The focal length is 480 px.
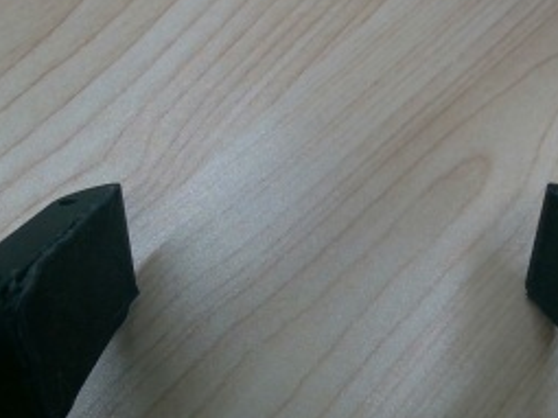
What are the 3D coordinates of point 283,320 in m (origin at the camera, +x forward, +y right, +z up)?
(0.098, 0.001, -0.023)

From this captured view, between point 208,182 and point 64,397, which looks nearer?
point 64,397

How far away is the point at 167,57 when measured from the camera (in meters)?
0.127

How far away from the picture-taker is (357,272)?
0.102 m

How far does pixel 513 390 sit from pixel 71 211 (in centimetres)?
8.9

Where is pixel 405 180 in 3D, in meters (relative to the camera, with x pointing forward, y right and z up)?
(0.110, 0.030, 0.007)

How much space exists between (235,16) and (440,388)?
0.350ft

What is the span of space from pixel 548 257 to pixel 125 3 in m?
0.123

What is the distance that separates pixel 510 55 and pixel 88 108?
110mm

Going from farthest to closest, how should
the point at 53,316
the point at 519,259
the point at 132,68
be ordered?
the point at 132,68, the point at 519,259, the point at 53,316

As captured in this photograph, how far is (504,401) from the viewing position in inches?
3.53

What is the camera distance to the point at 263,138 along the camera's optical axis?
0.116 m

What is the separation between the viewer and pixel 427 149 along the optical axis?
113 millimetres

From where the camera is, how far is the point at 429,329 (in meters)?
0.096

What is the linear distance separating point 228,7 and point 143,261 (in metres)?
0.075

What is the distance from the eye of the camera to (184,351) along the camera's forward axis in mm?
96

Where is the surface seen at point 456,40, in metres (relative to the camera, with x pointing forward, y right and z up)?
(0.127, 0.048, 0.045)

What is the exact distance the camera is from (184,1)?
0.135m

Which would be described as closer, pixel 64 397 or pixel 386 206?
pixel 64 397

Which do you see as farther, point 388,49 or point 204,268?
point 388,49

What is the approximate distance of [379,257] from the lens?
10.3 centimetres

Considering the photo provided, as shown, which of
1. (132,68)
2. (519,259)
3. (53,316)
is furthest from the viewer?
(132,68)

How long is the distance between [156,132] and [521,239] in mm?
89
